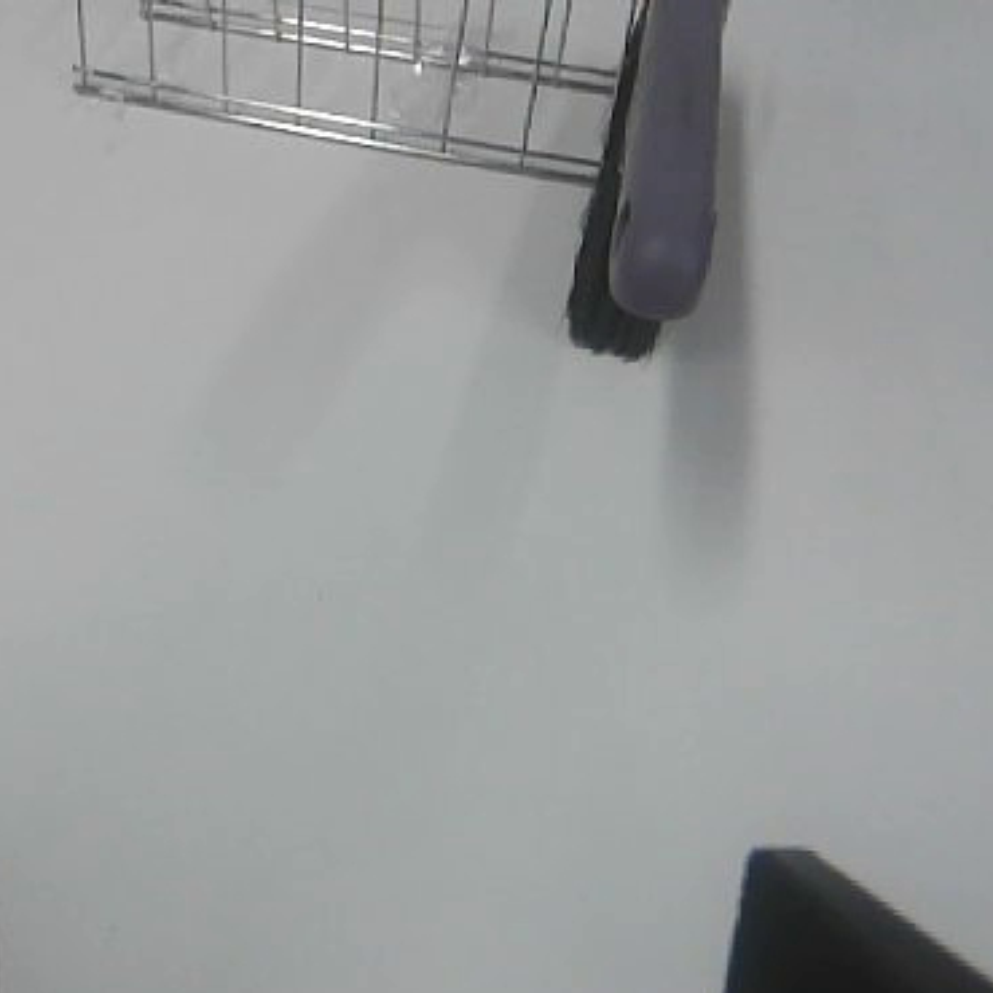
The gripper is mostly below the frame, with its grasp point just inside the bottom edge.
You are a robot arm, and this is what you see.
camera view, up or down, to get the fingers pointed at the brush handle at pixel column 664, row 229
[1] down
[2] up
[2] up

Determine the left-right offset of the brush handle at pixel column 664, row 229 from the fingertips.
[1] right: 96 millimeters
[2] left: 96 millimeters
[1] right: 96 millimeters

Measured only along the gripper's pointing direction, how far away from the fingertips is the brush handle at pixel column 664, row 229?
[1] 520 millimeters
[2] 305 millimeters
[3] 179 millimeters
[2] 305 millimeters

